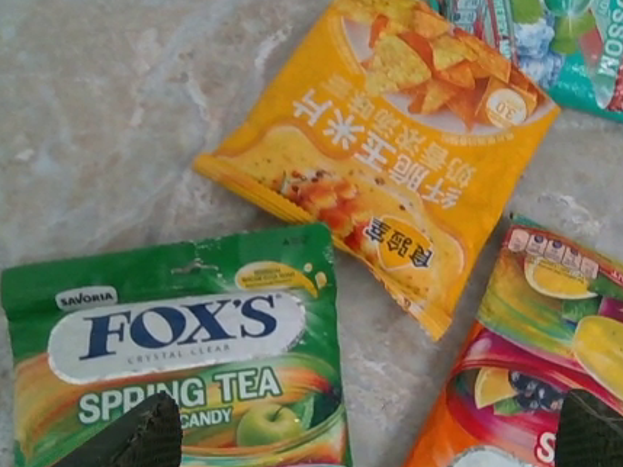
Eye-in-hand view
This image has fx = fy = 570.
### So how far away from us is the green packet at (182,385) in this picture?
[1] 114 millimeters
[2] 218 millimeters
2

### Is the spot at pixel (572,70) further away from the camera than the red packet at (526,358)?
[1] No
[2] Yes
2

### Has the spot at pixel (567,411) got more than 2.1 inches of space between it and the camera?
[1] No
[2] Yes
2

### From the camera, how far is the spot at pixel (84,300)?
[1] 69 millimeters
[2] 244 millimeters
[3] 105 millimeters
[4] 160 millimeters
2

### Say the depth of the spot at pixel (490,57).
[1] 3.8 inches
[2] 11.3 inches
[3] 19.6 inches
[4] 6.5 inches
2

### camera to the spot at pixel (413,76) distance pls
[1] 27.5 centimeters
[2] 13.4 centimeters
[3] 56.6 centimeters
1

